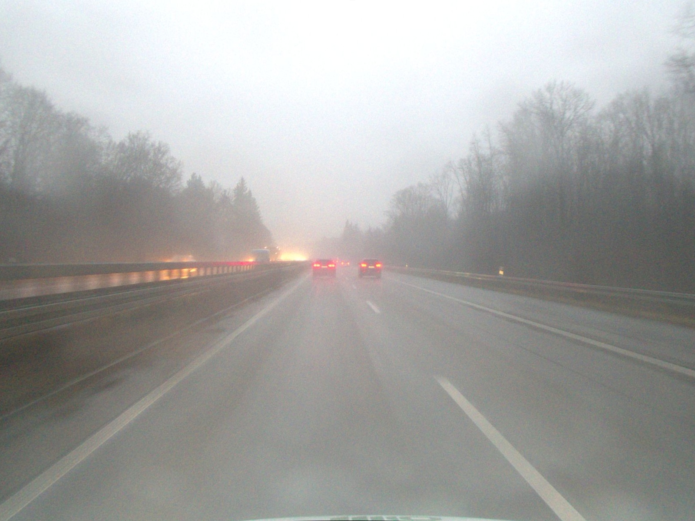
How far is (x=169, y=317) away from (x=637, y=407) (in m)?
10.5

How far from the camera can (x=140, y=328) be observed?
1269 cm

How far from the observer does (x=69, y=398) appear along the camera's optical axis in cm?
737

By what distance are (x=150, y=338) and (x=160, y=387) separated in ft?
12.7

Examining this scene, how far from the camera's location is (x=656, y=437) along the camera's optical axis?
6.16m

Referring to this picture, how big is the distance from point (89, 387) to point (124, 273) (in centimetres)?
646

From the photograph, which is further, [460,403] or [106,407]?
[460,403]

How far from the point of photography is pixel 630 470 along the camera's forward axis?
526cm

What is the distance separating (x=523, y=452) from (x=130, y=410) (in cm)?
384

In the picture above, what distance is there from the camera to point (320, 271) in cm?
5558

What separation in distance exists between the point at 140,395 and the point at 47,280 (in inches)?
143

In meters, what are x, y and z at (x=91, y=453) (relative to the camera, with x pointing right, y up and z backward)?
(-1.99, -1.43, -5.46)

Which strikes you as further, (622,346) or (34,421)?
(622,346)

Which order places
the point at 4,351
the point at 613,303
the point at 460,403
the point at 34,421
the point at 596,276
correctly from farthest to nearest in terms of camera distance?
the point at 596,276, the point at 613,303, the point at 4,351, the point at 460,403, the point at 34,421

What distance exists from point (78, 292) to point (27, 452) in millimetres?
6376

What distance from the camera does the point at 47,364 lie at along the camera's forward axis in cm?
891

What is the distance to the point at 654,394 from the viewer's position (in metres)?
8.28

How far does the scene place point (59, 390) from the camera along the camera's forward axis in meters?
7.39

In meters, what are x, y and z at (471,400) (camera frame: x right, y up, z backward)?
(1.38, -1.48, -7.80)

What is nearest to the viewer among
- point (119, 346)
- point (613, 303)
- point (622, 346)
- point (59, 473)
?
point (59, 473)

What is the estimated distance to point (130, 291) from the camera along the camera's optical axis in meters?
14.4

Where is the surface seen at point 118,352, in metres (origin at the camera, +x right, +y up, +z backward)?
(-3.21, -1.23, -9.87)
